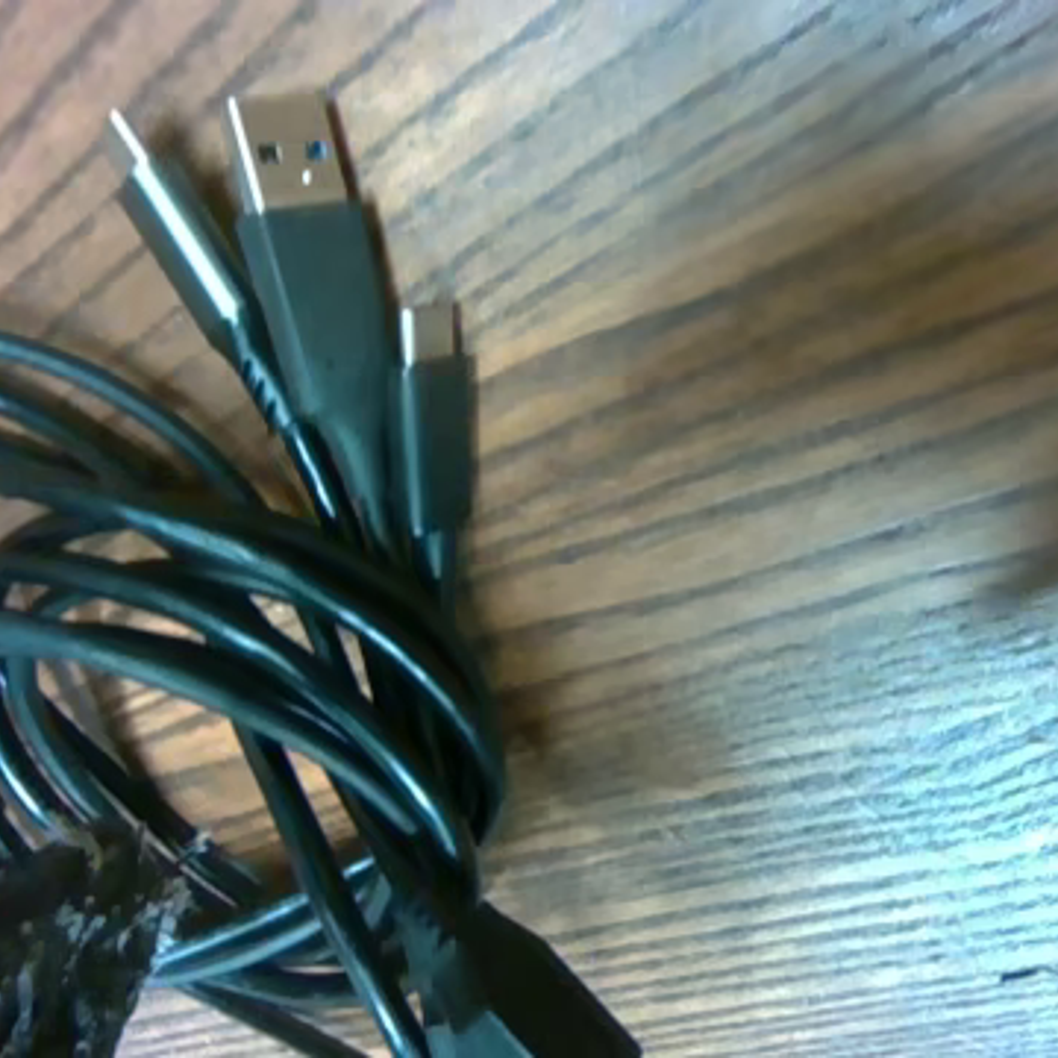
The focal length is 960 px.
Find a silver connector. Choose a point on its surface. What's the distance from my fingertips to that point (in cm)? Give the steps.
Where the fingertips would meet: pixel (634, 875), depth ≈ 9.5 cm
Silver connector: pixel (286, 171), depth ≈ 11.6 cm
Ahead = object depth − fingertip depth = 11.6 − 9.5 = 2.1 cm
Right of the fingertips ≈ -4.2 cm
Down from the fingertips ≈ -7.8 cm
Straight-line distance = √(ahead² + right² + down²) = √(2.1² + (-4.2)² + (-7.8)²) = 9.1 cm
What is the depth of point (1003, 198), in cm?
10.5
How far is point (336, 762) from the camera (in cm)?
12.2
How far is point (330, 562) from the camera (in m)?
0.123
